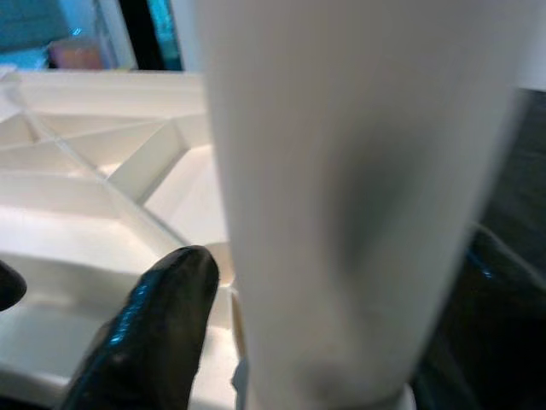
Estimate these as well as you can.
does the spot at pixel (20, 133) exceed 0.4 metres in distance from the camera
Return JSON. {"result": false}
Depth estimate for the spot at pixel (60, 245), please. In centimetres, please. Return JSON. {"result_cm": 22}
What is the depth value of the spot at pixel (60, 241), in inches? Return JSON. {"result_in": 9}
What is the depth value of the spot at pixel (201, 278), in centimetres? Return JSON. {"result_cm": 8}
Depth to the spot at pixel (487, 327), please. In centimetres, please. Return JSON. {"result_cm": 6}
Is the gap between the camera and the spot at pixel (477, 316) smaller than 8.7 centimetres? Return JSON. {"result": true}
